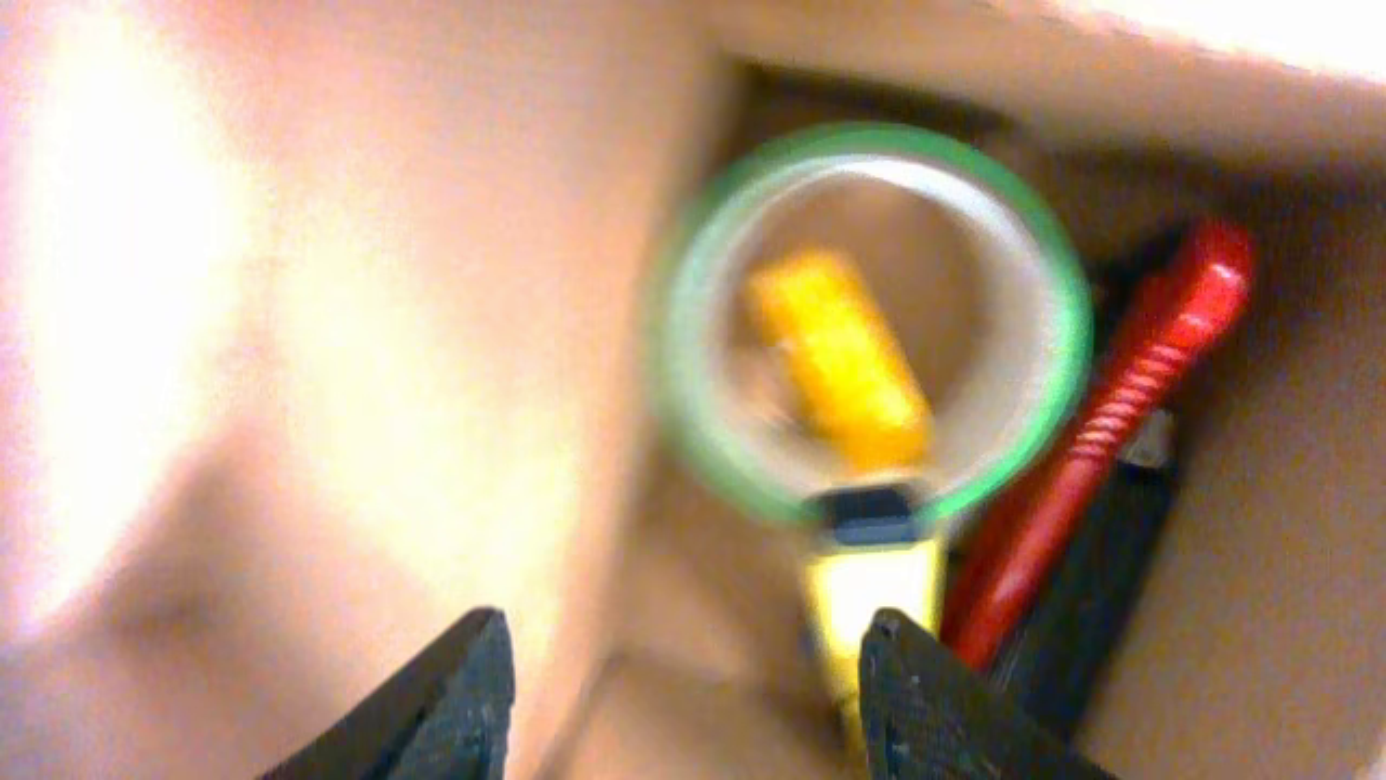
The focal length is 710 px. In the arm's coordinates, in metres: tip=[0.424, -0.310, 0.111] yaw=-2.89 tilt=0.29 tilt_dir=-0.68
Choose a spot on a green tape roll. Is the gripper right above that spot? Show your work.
Green tape roll: pixel (720, 219)
Spot straight below the gripper: (744, 469)
Error right in the image ≈ -0.008 m
Error up in the image ≈ 0.057 m
Image right, in the arm's axes = (cos(yaw), sin(yaw)) = (cos(-2.89), sin(-2.89)) = (-0.969, -0.249)
Image up, in the arm's axes = (-sin(yaw), cos(yaw)) = (0.249, -0.969)
Move = error right × image right + error up × image up = -0.008 × (-0.969, -0.249) + 0.057 × (0.249, -0.969) = (0.022, -0.053) m
Goal = tip + move = (0.424, -0.310) + (0.022, -0.053) = (0.446, -0.363) m
Distance to move = √(0.022² + (-0.053)²) = 0.057 m
Lined up (within 0.02 m)? 0.057 ≥ 0.02, so no
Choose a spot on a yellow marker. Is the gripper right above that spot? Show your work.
Yellow marker: pixel (815, 313)
Spot straight below the gripper: (744, 469)
Error right in the image ≈ 0.014 m
Error up in the image ≈ 0.036 m
Image right, in the arm's axes = (cos(yaw), sin(yaw)) = (cos(-2.89), sin(-2.89)) = (-0.969, -0.249)
Image up, in the arm's axes = (-sin(yaw), cos(yaw)) = (0.249, -0.969)
Move = error right × image right + error up × image up = 0.014 × (-0.969, -0.249) + 0.036 × (0.249, -0.969) = (-0.005, -0.038) m
Goal = tip + move = (0.424, -0.310) + (-0.005, -0.038) = (0.419, -0.348) m
Distance to move = √((-0.005)² + (-0.038)²) = 0.038 m
Lined up (within 0.02 m)? 0.038 ≥ 0.02, so no
